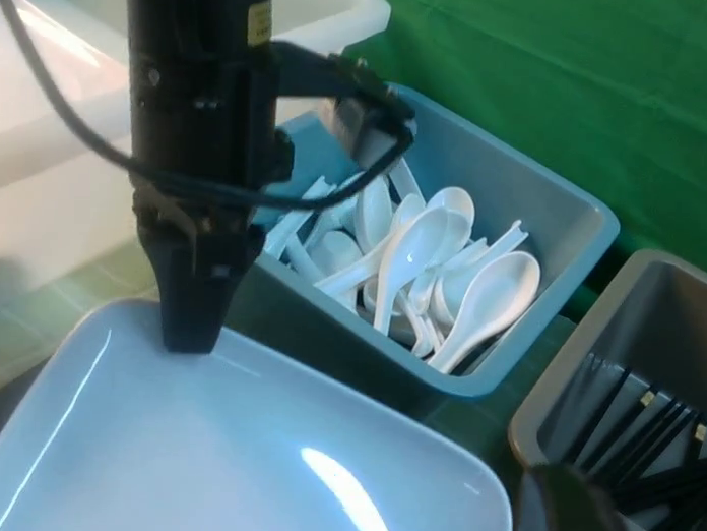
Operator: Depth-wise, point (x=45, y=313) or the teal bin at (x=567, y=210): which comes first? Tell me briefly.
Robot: Comparing point (x=45, y=313) with the teal bin at (x=567, y=210), the nearer to the camera is point (x=45, y=313).
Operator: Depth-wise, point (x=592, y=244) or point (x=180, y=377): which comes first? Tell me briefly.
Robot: Comparing point (x=592, y=244) with point (x=180, y=377), the nearer to the camera is point (x=180, y=377).
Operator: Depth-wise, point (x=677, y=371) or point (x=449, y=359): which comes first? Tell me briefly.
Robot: Comparing point (x=677, y=371) with point (x=449, y=359), the nearer to the camera is point (x=449, y=359).
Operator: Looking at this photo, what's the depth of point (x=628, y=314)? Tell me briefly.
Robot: Relative to the camera, point (x=628, y=314) sits at a depth of 678 millimeters.
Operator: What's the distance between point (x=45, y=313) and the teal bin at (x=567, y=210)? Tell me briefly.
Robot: Measured point to point, point (x=45, y=313) and the teal bin at (x=567, y=210) are 391 millimeters apart.
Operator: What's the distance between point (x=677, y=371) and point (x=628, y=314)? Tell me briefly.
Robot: distance from point (x=677, y=371) to point (x=628, y=314) is roughly 65 millimeters
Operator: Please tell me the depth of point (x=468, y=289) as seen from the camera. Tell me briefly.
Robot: The distance from the camera to point (x=468, y=289) is 622 millimeters.
